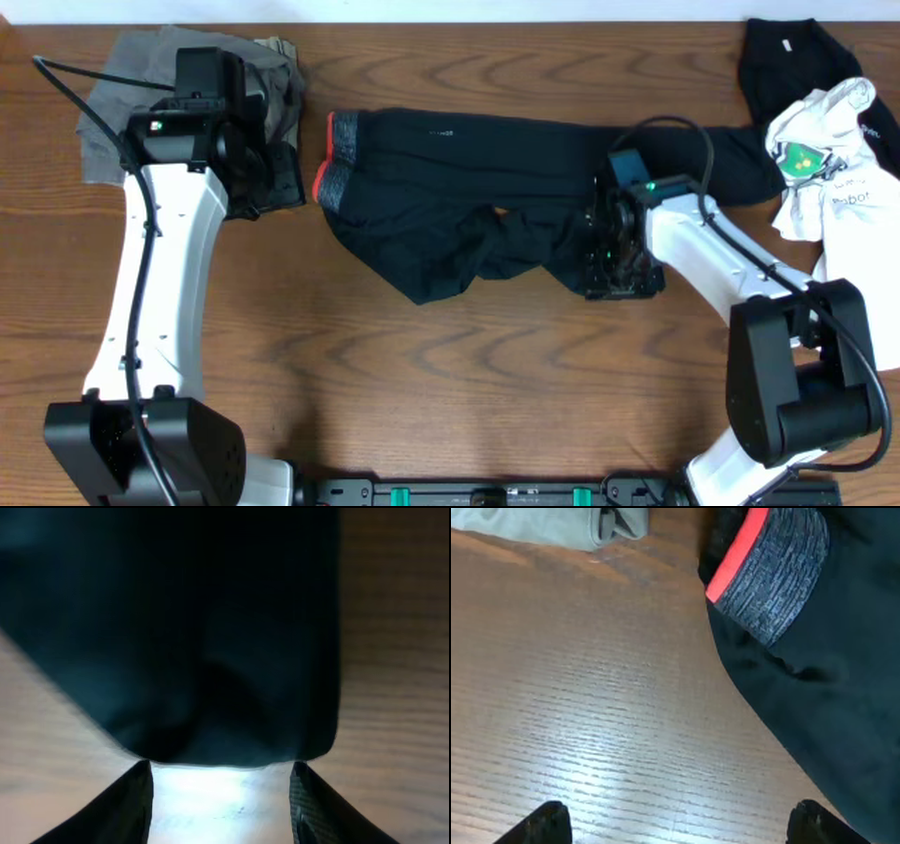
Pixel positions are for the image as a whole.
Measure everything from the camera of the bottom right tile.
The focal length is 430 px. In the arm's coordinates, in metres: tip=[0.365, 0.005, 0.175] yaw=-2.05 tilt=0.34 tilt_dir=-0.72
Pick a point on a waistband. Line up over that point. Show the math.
Waistband: at (772, 563)
Where the gripper would land: (655, 685)
Error right in the picture ≈ 0.061 m
Error up in the picture ≈ 0.073 m
Picture right, in the arm's axes = (cos(yaw), sin(yaw)) = (cos(-2.05), sin(-2.05)) = (-0.461, -0.887)
Picture up, in the arm's axes = (-sin(yaw), cos(yaw)) = (0.887, -0.461)
Move = error right · picture right + error up · picture up = 0.061 · (-0.461, -0.887) + 0.073 · (0.887, -0.461) = (0.037, -0.088) m
Goal = tip + move = (0.365, 0.005) + (0.037, -0.088) = (0.402, -0.083) m
Length of the move = √(0.037² + (-0.088)²) = 0.095 m
Lined up before the move (within 0.02 m)? 0.095 ≥ 0.02, so no
